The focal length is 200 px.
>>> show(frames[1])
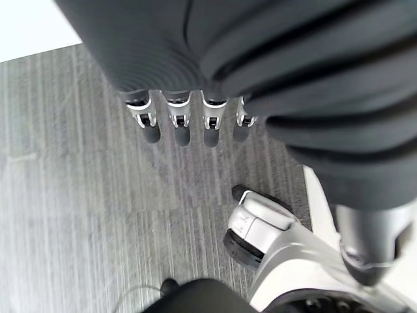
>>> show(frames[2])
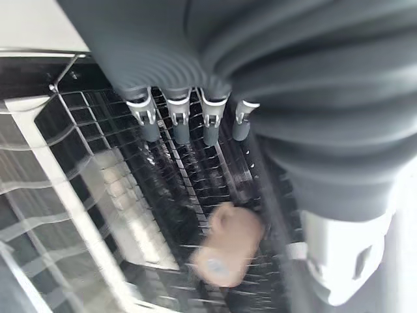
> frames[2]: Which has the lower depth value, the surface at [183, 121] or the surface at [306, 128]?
surface at [306, 128]
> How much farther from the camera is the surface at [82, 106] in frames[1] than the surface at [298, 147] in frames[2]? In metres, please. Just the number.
0.662
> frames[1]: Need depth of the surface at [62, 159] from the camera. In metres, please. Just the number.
0.742
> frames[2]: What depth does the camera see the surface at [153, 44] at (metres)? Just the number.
0.063
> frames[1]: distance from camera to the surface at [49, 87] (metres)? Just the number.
0.746
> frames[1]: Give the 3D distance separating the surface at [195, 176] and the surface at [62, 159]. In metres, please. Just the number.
0.500
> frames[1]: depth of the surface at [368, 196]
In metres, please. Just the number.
0.066
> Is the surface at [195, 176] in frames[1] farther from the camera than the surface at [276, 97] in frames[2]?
Yes
